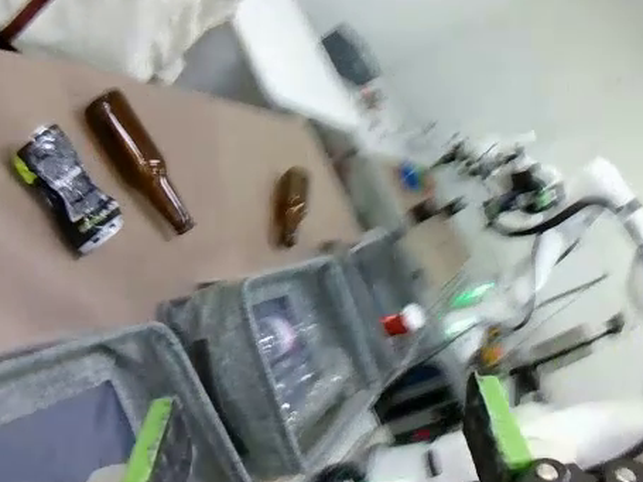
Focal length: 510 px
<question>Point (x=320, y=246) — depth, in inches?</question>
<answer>38.6 in</answer>
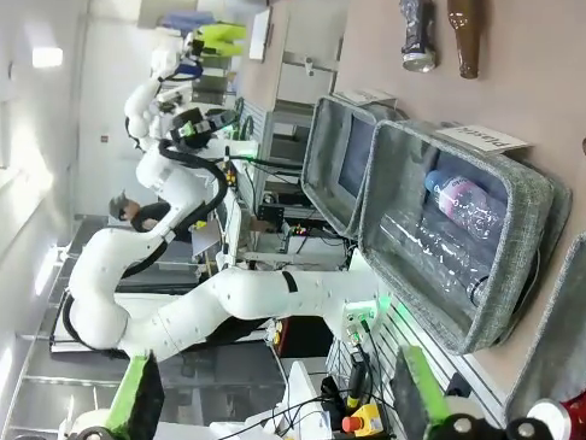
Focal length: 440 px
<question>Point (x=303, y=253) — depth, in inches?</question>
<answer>104.1 in</answer>
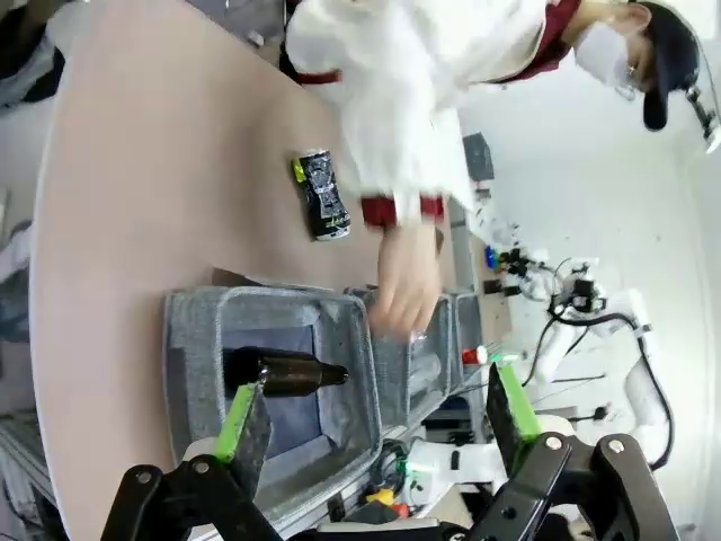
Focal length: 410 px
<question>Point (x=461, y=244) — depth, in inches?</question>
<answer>90.9 in</answer>
